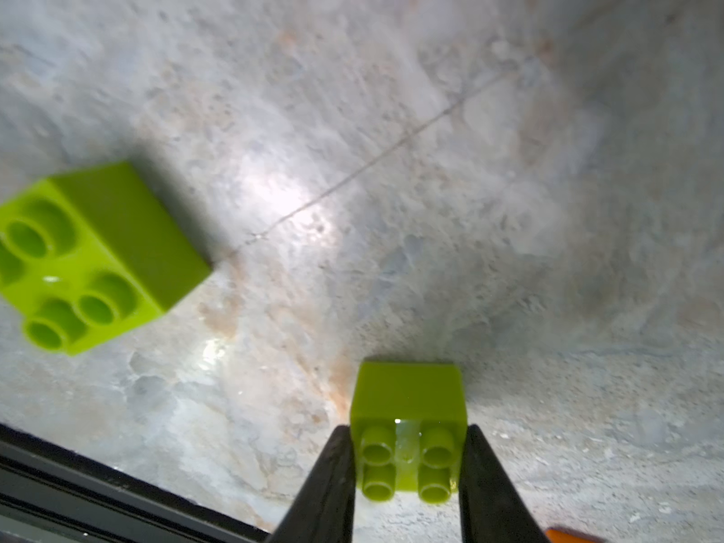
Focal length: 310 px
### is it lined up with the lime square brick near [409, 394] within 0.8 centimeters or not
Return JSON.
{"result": false}

